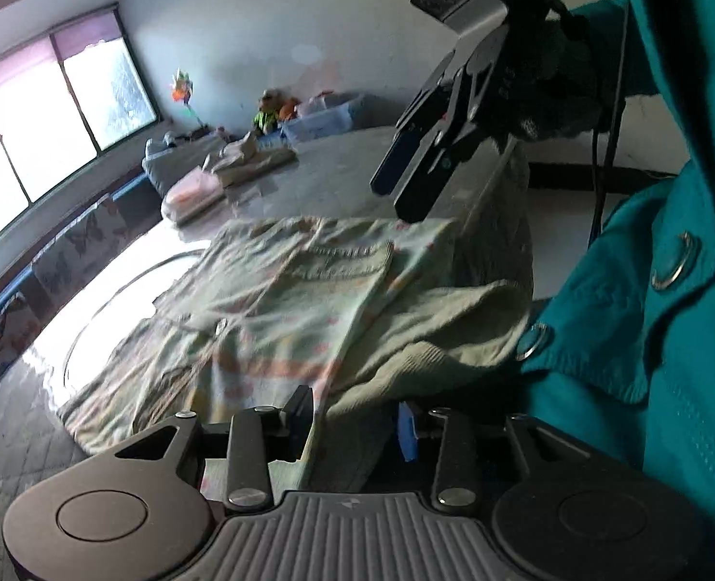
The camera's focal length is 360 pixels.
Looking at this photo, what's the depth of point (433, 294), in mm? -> Approximately 234 millimetres.
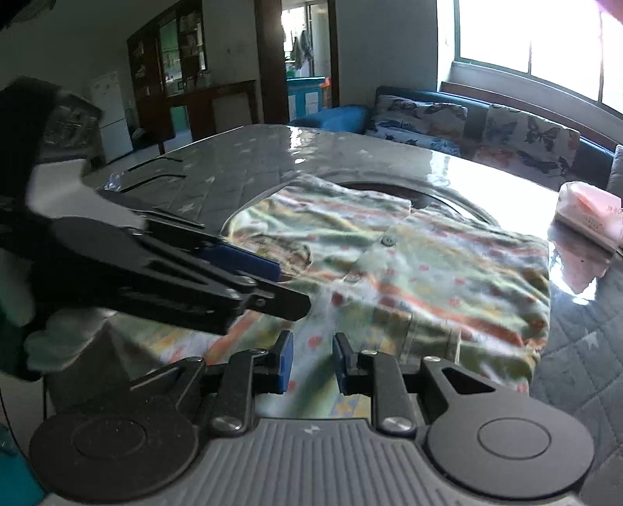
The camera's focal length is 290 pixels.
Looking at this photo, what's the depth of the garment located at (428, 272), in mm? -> Approximately 239 millimetres.
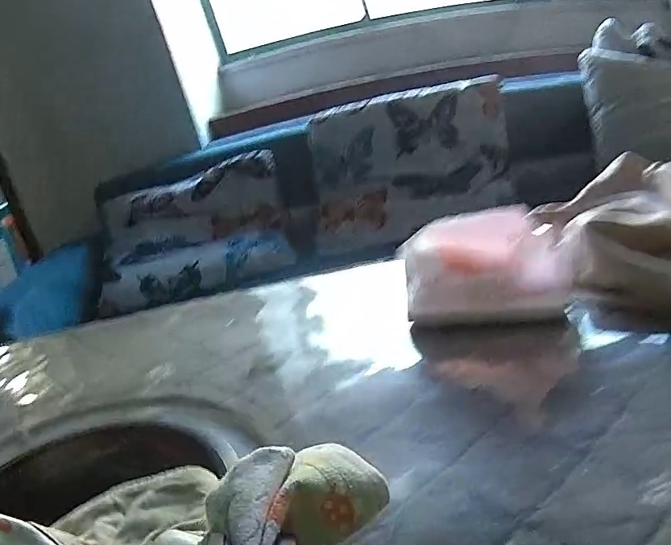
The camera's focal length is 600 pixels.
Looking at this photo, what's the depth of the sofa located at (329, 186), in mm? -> Approximately 1824 millimetres.
